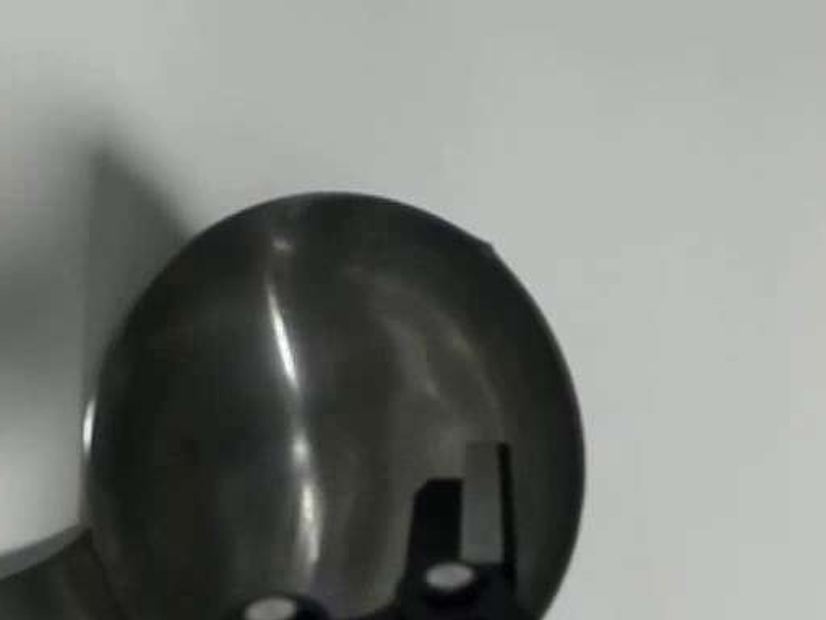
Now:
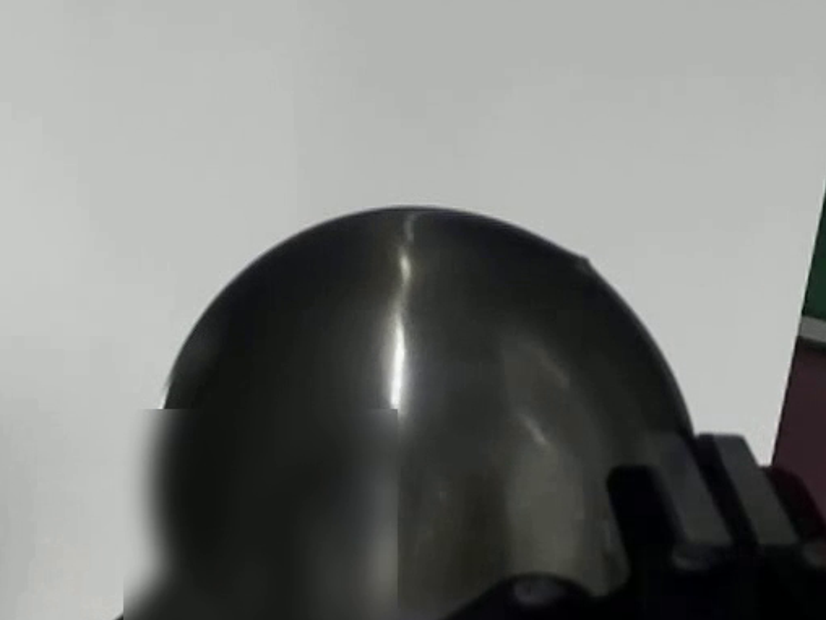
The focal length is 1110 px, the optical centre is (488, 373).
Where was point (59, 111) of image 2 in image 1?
out of view
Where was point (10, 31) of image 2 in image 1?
out of view
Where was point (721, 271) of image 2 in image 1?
out of view
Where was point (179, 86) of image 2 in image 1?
out of view
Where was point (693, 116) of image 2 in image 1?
out of view
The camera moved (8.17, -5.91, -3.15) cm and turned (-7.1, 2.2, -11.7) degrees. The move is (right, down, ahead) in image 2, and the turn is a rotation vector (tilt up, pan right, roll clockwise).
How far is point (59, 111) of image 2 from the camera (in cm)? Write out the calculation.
In image 1: out of view, so can't triangulate
Depth ≈ 26.4 cm
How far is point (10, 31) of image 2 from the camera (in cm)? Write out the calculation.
In image 1: out of view, so can't triangulate
Depth ≈ 24.8 cm
